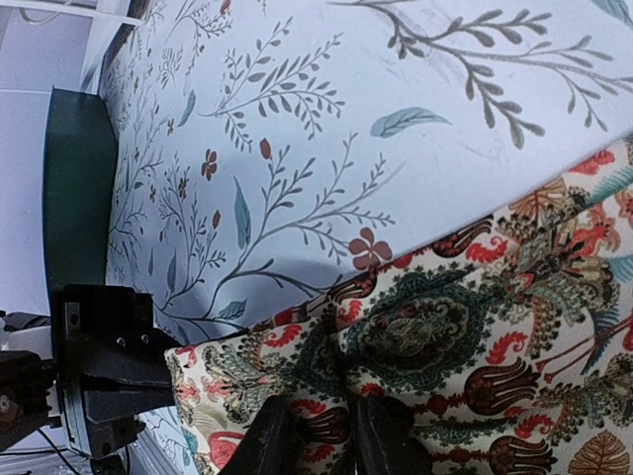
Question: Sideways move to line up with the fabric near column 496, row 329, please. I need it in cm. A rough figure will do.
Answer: 4 to the right

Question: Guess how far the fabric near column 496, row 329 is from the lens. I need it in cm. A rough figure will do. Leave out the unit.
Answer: 7

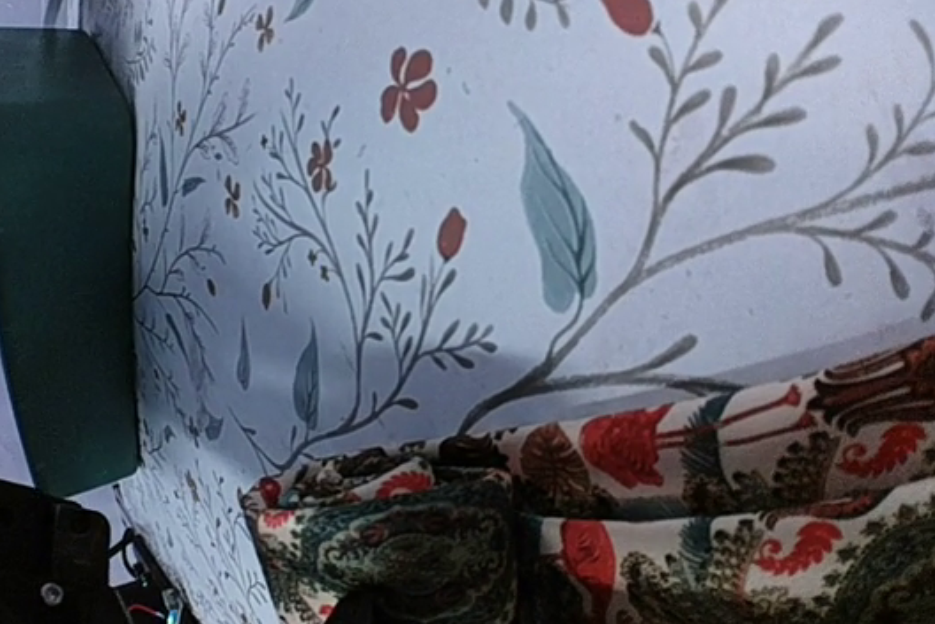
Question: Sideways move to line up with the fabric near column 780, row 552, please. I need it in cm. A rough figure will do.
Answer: 4 to the right

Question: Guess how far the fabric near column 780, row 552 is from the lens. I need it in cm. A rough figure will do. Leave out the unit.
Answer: 5

